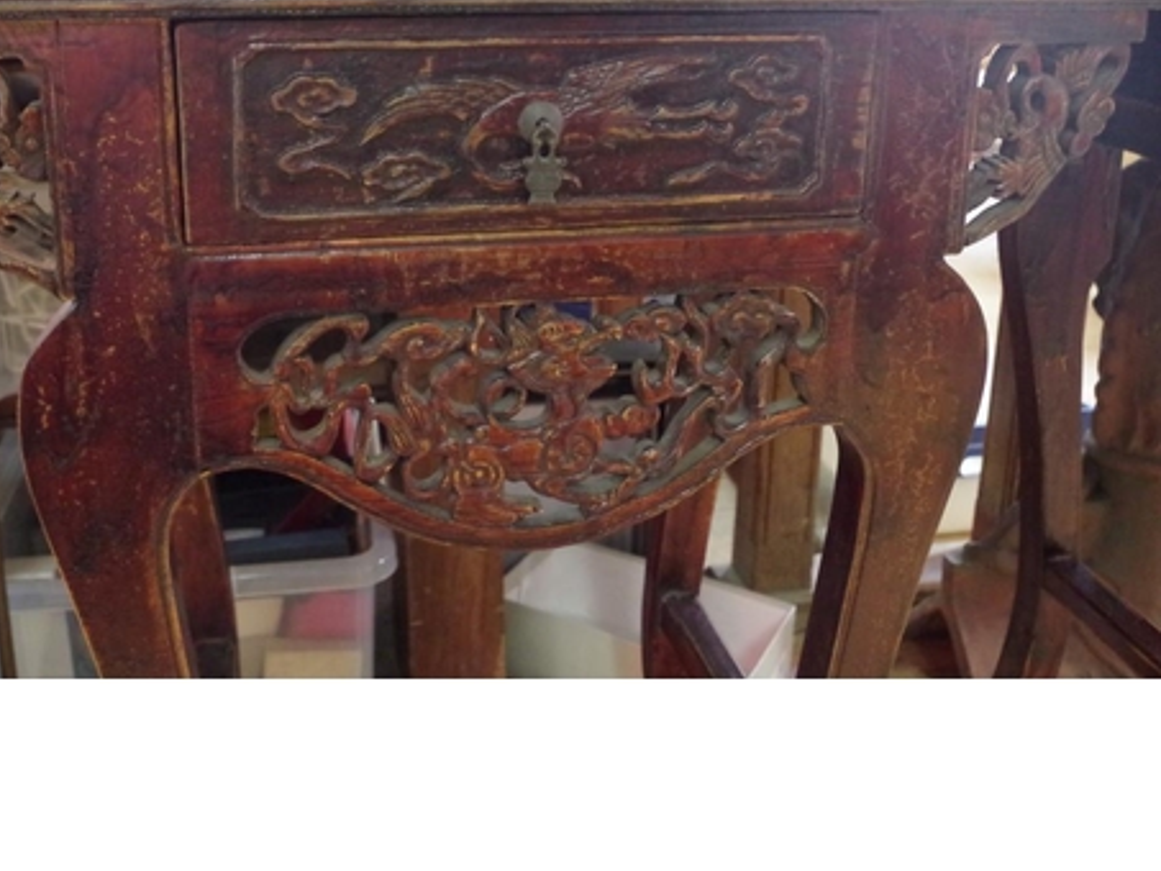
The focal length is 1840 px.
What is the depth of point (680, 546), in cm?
157.0
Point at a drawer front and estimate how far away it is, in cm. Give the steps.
Location: (516, 126)
Endpoints: (183, 137), (870, 106)
Span in the image = sqrt((870 - 183)^2 + (137 - 106)^2) = 688 px
Physical span ≈ 40.9 cm
Depth = focal length * physical span / span in the image = 1840 * 40.9 / 688 = 109.4 cm
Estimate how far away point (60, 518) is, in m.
1.110
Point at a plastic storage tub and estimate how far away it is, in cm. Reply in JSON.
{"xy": [265, 598], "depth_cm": 159.7}
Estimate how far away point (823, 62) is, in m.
1.107
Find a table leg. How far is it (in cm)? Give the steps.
Location: (1057, 393)
Endpoints: (990, 675), (1098, 147)
Span in the image = sqrt((1098 - 990)^2 + (675 - 147)^2) = 539 px
Physical span ≈ 43.1 cm
Depth = focal length * physical span / span in the image = 1840 * 43.1 / 539 = 147.1 cm
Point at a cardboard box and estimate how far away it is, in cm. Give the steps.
Location: (608, 618)
Endpoints: (508, 608), (793, 631)
Span in the image = sqrt((793 - 508)^2 + (631 - 608)^2) = 286 px
Physical span ≈ 26.5 cm
Depth = focal length * physical span / span in the image = 1840 * 26.5 / 286 = 170.5 cm
